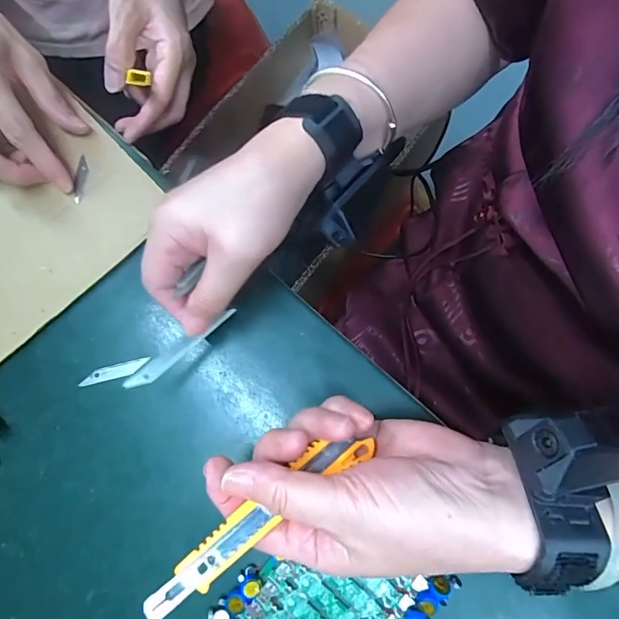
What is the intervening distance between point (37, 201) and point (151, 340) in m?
0.15

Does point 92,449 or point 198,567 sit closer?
point 198,567

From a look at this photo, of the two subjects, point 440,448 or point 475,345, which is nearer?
point 440,448

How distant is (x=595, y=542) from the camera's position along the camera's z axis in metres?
0.19

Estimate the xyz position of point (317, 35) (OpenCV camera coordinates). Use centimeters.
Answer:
(1.1, -36.5, 56.4)

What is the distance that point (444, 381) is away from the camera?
39.2cm

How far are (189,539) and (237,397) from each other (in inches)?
3.61

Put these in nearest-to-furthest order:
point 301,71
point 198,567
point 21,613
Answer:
point 198,567, point 21,613, point 301,71

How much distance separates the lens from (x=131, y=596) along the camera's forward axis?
26.1 cm

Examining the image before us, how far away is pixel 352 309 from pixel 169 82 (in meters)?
0.25

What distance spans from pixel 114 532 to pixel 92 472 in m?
0.04

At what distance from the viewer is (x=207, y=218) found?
0.24 metres

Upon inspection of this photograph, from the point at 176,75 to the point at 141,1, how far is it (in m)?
0.05

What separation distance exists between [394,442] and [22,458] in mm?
247

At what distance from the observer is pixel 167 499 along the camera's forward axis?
0.28m

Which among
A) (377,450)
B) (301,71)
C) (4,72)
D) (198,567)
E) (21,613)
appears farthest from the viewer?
(301,71)

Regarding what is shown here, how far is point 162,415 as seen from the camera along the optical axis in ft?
0.95

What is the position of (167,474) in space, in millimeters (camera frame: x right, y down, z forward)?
(-93, 108, 279)

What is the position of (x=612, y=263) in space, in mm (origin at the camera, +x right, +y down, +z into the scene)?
(148, -22, 208)

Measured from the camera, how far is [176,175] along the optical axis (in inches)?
20.13

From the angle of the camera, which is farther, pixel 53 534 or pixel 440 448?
pixel 53 534

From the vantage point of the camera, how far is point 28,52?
315 millimetres

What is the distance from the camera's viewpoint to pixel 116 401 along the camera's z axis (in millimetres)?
293
